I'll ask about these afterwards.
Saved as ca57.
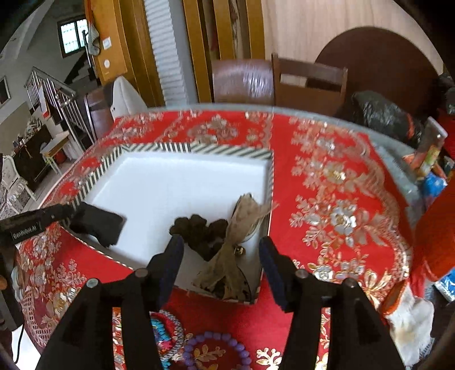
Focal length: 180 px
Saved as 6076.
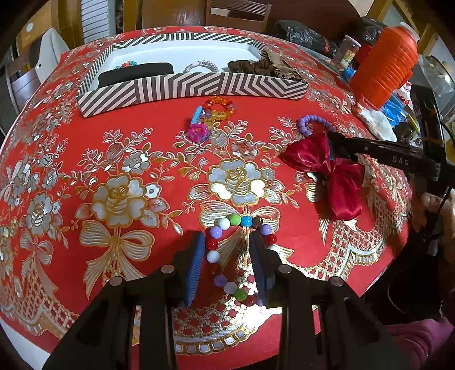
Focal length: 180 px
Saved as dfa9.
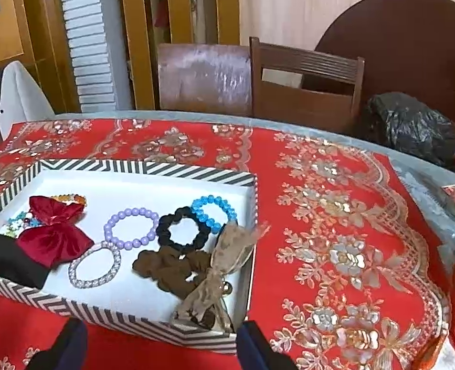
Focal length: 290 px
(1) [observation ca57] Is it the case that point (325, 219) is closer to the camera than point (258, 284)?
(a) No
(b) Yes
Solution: a
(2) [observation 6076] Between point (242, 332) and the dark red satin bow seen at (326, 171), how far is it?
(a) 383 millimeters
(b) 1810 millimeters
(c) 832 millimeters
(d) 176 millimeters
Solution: d
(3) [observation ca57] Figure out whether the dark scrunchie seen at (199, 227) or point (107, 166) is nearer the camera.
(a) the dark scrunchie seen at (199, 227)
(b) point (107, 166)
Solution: a
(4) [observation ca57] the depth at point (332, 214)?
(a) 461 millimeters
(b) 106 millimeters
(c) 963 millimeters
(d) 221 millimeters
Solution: d
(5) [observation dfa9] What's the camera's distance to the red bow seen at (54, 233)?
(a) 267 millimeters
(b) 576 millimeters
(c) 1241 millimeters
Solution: a
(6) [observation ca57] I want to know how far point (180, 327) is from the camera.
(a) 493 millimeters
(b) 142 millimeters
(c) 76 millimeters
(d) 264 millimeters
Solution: b
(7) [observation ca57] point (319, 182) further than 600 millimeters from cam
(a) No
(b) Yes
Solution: a
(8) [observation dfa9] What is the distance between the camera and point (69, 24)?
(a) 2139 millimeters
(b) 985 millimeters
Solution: b
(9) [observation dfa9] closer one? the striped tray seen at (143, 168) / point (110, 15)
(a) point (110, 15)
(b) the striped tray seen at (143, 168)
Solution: b
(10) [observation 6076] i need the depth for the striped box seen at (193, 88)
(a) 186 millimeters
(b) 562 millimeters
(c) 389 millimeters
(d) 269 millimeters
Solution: a
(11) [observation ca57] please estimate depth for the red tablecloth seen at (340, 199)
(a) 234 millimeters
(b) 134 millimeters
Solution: a
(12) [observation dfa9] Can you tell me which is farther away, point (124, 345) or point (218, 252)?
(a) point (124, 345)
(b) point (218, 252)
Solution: b
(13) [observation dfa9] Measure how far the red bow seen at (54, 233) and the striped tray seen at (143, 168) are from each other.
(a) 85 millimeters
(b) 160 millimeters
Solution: b
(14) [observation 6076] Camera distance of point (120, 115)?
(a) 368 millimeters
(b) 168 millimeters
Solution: b
